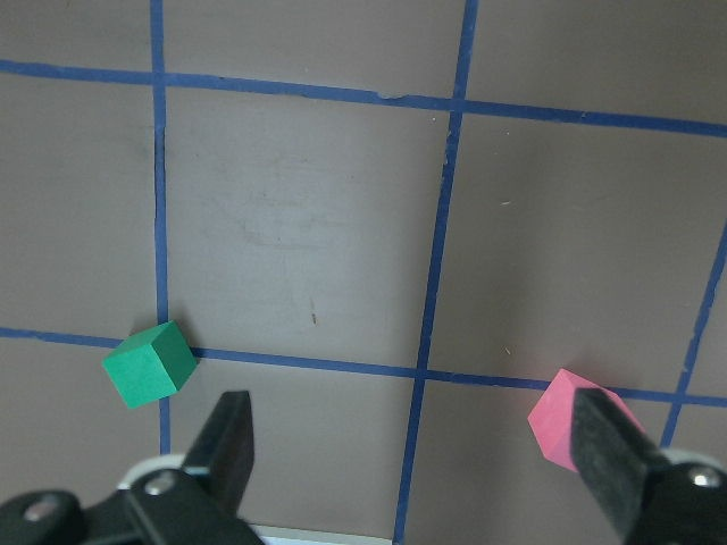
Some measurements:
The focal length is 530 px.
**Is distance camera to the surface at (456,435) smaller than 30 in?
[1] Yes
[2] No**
1

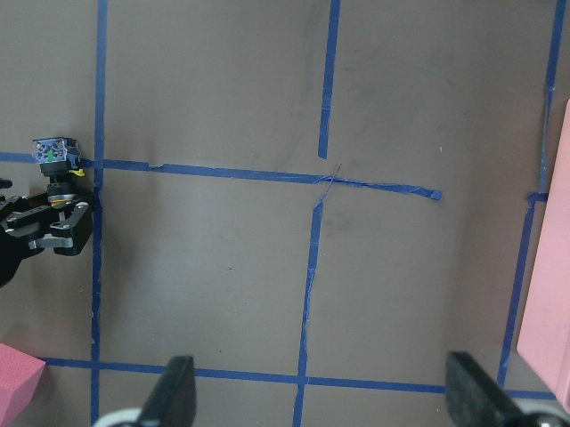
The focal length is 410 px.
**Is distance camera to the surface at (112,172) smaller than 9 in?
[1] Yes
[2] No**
2

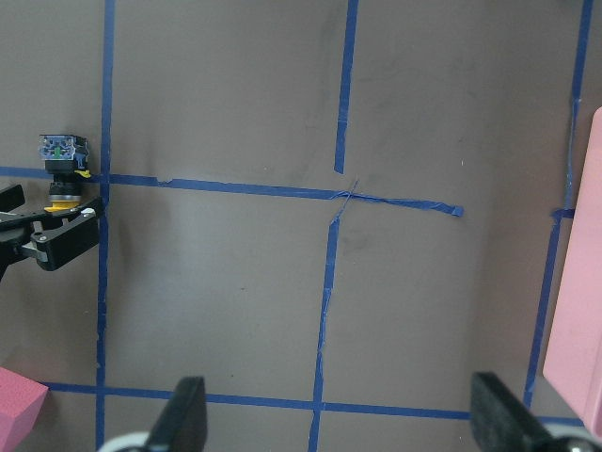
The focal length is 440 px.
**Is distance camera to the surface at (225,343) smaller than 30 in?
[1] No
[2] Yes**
2

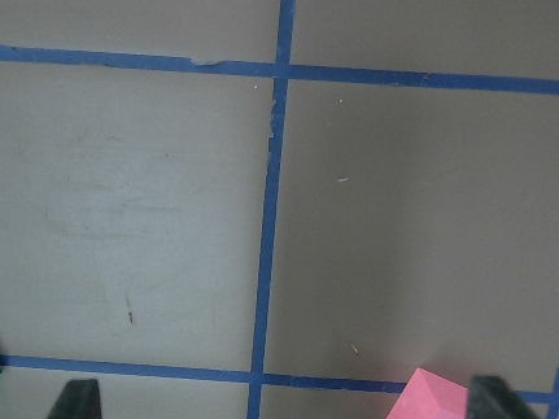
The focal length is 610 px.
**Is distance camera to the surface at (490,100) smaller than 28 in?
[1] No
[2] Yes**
2

